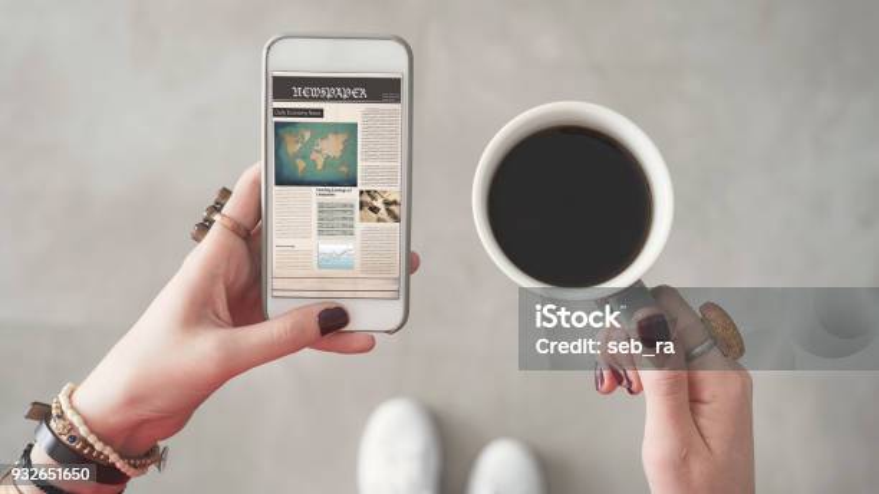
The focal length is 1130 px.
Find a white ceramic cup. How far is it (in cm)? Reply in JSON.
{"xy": [615, 134], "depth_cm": 49.4}
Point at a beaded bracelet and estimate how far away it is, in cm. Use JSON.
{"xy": [104, 448], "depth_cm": 51.5}
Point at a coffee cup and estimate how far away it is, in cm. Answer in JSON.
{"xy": [570, 206], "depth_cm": 51.3}
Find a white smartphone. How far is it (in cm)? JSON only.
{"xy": [338, 177], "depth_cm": 52.6}
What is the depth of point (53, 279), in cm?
67.7
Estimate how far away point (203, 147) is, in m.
0.672
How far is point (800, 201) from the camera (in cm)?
67.3
